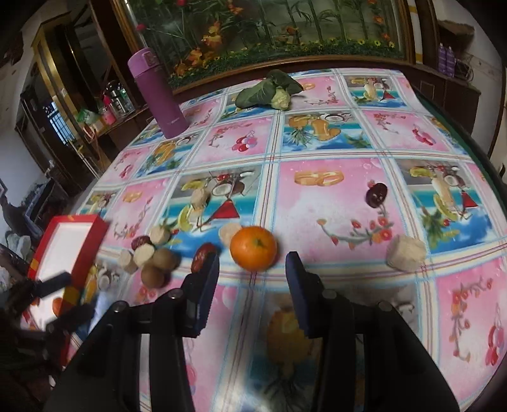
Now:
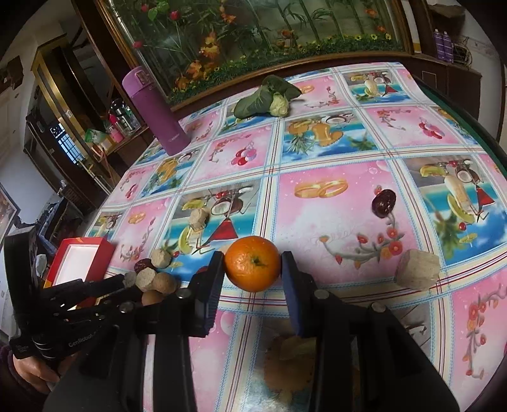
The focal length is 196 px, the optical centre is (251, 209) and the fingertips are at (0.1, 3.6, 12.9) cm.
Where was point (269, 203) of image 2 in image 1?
[270, 188]
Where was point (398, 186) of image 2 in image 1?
[389, 181]
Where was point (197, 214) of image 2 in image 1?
[199, 193]
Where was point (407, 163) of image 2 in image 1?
[399, 163]
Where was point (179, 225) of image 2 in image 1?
[178, 204]
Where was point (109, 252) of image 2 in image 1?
[102, 230]
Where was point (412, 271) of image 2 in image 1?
[400, 255]
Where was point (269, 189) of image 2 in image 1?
[270, 175]
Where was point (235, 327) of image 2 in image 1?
[237, 301]
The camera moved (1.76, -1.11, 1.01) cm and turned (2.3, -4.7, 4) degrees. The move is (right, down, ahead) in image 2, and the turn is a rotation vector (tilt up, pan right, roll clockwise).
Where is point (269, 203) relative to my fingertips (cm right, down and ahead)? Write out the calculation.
In image 1: (270, 188)
Lens distortion: small
With the camera's turn undone = (270, 188) rotated by (-2.3, 4.7, -4) degrees = (285, 194)
Disparity in x = 285 - 269 = 16 px
Pixels from centre = 285 - 251 = 34 px
Depth = (focal length * move right - pixels from centre * move ahead) / disparity = (196 * 1.76 - 34 * 1.01) / 16 = (344.96 - 34.34) / 16 = 310.62 / 16 = 19.4 cm
Right of the camera ≈ 1.9 cm
Down from the camera ≈ -0.5 cm
From the fingertips = (right, down, depth) - fingertips = (1.9, -0.5, 19.4) - (0.1, 3.6, 12.9) = (1.8, -4.1, 6.5) cm
Between the fingers? no
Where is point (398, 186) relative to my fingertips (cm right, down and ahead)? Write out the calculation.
In image 1: (389, 181)
Lens distortion: large, but it mostly cancels out here
With the camera's turn undone = (389, 181) rotated by (-2.3, 4.7, -4) degrees = (411, 177)
Disparity in x = 411 - 398 = 13 px
Pixels from centre = 411 - 251 = 160 px
Depth = (focal length * move right - pixels from centre * move ahead) / disparity = (196 * 1.76 - 160 * 1.01) / 13 = (344.96 - 161.6) / 13 = 183.36 / 13 = 14.1 cm
Right of the camera ≈ 13.5 cm
Down from the camera ≈ -2.1 cm
From the fingertips = (right, down, depth) - fingertips = (13.5, -2.1, 14.1) - (0.1, 3.6, 12.9) = (13.4, -5.7, 1.2) cm
Between the fingers? no
